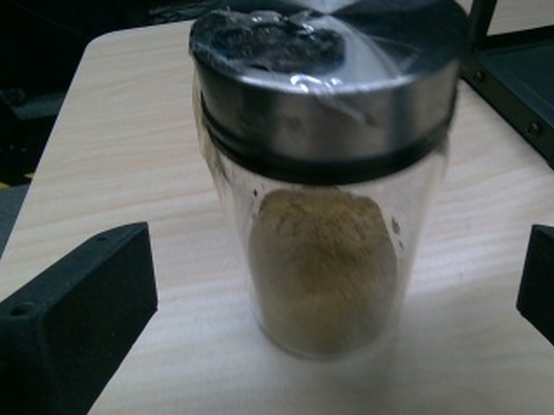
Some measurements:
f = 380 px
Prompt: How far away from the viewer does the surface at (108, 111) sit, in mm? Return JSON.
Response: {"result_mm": 307}

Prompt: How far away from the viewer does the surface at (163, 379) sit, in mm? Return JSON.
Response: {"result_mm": 156}

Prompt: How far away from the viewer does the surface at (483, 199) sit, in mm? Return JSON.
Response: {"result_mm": 193}

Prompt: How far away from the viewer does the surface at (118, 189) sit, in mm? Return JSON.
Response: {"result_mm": 242}

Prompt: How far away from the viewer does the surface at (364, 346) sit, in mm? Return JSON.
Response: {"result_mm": 151}

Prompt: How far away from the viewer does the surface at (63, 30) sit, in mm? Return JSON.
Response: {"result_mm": 1548}

